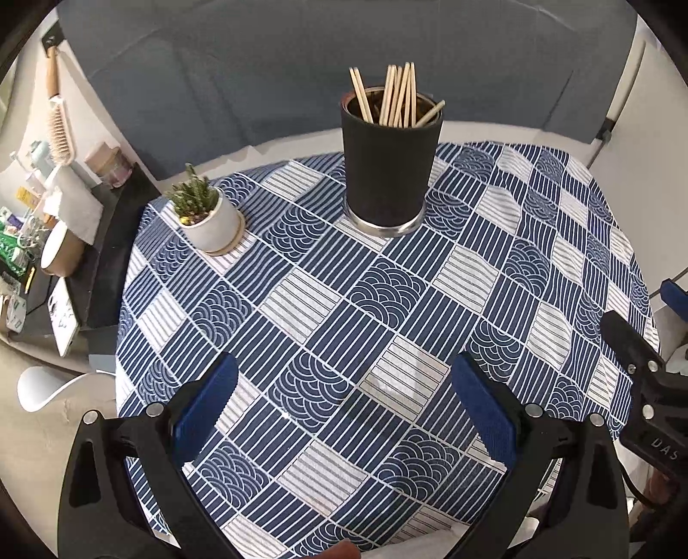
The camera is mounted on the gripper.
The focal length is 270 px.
The z-distance from the camera to the black utensil holder @ (389,168) is 248 mm.
Point (516,209) lies at a distance from point (244,145) of about 496 mm.
The front-to-back separation from point (249,385) back to point (516,209) is 70 mm.
In camera coordinates, point (224,267) has a depth of 341 mm.
In this photo, of the patterned tablecloth @ (387,301) and point (244,145), the more distant one is point (244,145).
In this photo, of point (284,321) and point (311,239), the one closer to the camera is point (284,321).
The estimated depth of point (269,312) from the camera is 309 mm.
The Euclidean distance from the patterned tablecloth @ (387,301) to the black utensil holder @ (389,168) measures 149 mm.
